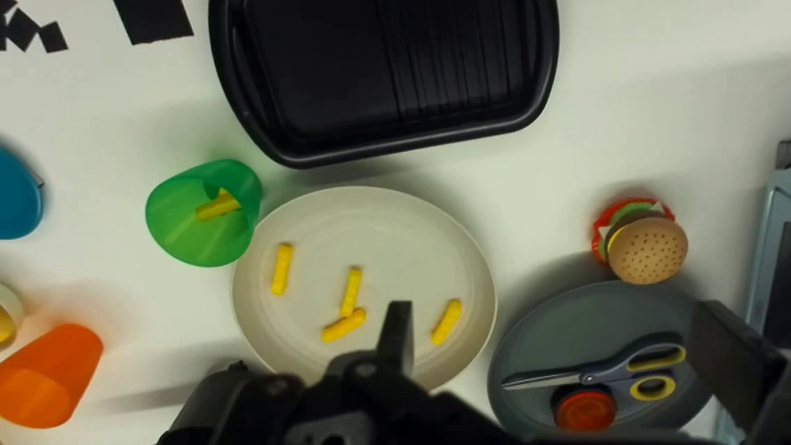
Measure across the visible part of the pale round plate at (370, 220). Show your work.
Real size: about 24.3 cm
Edges: (233, 279), (495, 292)
Apparent size = sqrt((495 - 233)^2 + (292 - 279)^2) = 262 px
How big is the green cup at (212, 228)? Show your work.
Real size: about 7.8 cm
Edges: (190, 168), (226, 264)
Apparent size = sqrt((226 - 190)^2 + (264 - 168)^2) = 103 px
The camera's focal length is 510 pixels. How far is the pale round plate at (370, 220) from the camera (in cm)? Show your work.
Depth = focal length * real size / apparent size = 510 * 24.3 / 262 = 47.3 cm
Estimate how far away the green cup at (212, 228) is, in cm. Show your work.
Depth = focal length * real size / apparent size = 510 * 7.8 / 103 = 38.6 cm
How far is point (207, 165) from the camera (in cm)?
41.4
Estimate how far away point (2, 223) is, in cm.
45.8
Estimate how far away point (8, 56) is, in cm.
39.8
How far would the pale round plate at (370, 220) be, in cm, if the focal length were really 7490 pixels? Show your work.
Depth = focal length * real size / apparent size = 7490 * 24.3 / 262 = 694.7 cm
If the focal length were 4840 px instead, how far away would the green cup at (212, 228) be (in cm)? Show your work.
Depth = focal length * real size / apparent size = 4840 * 7.8 / 103 = 366.5 cm
